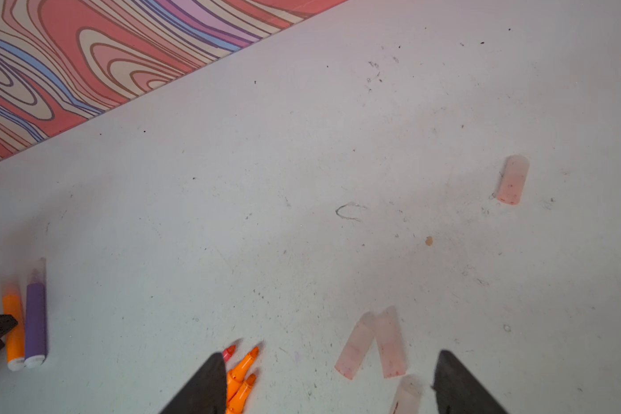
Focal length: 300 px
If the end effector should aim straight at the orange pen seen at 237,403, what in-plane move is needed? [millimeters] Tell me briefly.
65 mm to the left and 147 mm down, then it's aligned.

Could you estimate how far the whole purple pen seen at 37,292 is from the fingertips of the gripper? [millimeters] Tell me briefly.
It's 439 mm.

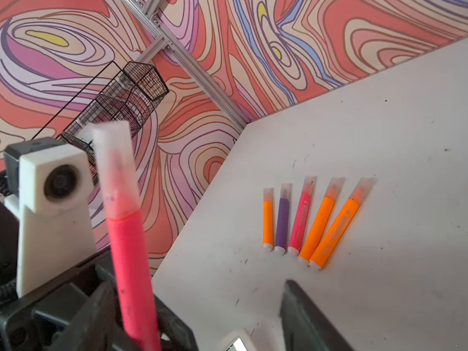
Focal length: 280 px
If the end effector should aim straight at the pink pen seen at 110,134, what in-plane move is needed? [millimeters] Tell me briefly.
32 mm to the left and 38 mm up, then it's aligned.

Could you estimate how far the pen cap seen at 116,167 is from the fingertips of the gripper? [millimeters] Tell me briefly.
It's 53 mm.

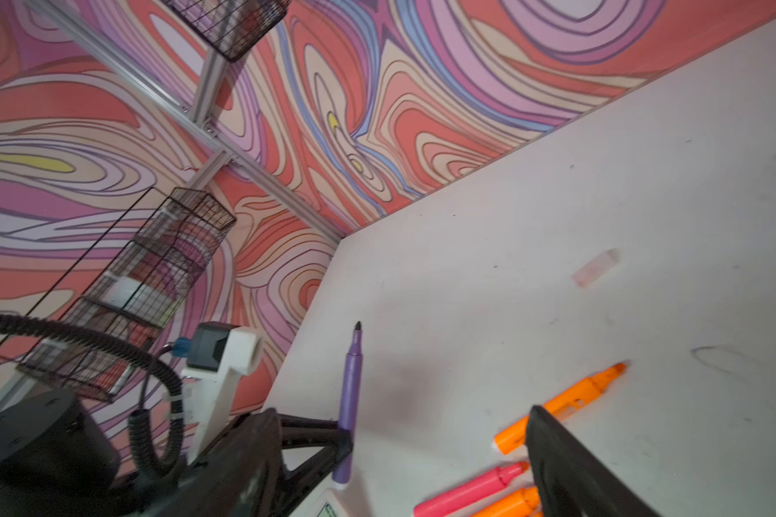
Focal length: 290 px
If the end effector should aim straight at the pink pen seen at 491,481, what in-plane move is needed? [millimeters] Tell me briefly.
79 mm to the right and 176 mm down, then it's aligned.

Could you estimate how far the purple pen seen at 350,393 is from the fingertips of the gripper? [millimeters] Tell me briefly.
It's 159 mm.

